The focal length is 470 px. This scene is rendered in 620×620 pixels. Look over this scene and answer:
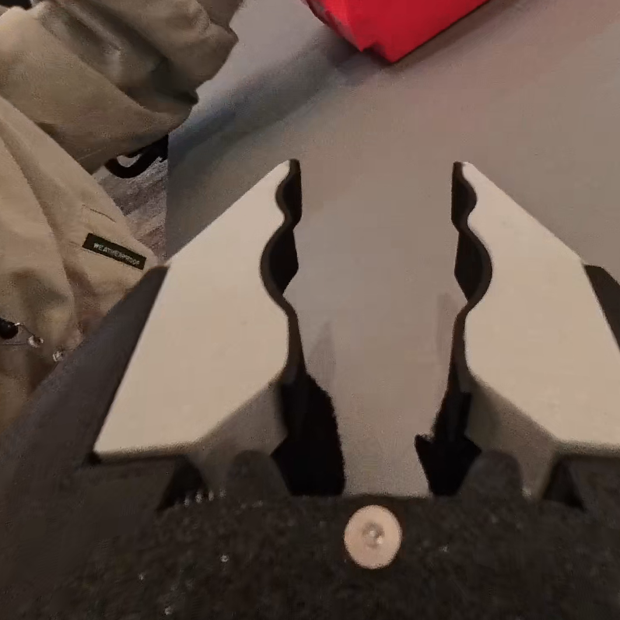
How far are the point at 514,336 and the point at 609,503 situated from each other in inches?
1.04

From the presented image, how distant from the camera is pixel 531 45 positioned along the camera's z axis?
26.6 centimetres

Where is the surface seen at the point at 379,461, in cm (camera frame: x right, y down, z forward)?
(2.8, 5.4, 18.9)

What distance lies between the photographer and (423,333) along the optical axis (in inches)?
8.05

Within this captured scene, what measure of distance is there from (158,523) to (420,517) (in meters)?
0.03

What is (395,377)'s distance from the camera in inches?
7.94

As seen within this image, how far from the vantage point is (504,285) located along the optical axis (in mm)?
83

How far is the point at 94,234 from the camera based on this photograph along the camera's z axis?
314 millimetres

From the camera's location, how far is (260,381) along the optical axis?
76 millimetres

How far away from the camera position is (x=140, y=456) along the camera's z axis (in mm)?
70

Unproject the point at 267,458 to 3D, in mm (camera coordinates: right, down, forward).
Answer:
(-5, 18, 67)

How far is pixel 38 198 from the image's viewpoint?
0.993 ft

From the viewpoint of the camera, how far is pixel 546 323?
7.6cm

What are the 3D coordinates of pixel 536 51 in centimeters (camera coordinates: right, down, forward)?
(14.6, -16.6, 26.0)
